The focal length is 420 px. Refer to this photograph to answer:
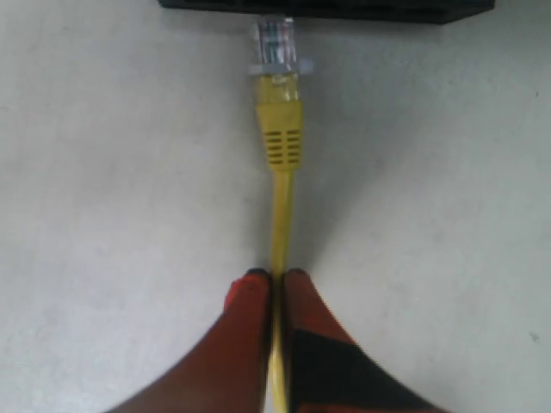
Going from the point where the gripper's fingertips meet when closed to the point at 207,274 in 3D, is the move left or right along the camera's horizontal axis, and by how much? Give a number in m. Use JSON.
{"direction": "left", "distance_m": 0.022}

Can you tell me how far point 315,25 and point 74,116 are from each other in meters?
0.073

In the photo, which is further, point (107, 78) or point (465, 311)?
point (465, 311)

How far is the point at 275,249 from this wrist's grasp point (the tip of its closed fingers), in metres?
0.015

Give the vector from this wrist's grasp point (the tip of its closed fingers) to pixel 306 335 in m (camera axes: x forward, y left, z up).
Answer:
(-0.037, -0.005, 0.003)

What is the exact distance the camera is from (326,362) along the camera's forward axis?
2.87 inches

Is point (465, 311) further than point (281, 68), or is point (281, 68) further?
point (465, 311)

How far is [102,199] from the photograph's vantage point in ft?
0.406

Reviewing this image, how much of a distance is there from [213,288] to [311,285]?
0.042 metres

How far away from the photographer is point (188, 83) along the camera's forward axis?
0.121 meters

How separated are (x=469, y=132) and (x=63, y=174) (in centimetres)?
12.3

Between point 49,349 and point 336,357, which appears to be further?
point 49,349

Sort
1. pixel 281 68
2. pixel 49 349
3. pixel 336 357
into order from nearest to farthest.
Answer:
pixel 336 357 < pixel 281 68 < pixel 49 349

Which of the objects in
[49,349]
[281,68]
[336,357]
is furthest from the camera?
[49,349]

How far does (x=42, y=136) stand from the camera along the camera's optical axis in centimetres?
11.8

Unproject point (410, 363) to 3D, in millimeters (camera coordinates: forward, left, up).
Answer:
(148, -47, -61)

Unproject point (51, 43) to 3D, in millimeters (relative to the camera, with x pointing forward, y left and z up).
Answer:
(114, 60, 38)

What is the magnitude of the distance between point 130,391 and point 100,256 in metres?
0.046

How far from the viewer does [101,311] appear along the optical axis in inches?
5.11

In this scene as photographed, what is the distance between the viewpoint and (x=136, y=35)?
11.7 centimetres

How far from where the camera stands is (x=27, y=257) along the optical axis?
124 millimetres

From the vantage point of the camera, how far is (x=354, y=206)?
13.4cm

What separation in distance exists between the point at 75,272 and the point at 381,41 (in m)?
0.114

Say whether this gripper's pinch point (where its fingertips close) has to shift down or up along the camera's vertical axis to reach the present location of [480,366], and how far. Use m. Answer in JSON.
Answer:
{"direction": "down", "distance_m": 0.032}

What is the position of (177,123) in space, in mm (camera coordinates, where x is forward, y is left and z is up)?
(123, 28, 18)

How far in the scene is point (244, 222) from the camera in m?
0.131

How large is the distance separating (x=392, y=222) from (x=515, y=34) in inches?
2.70
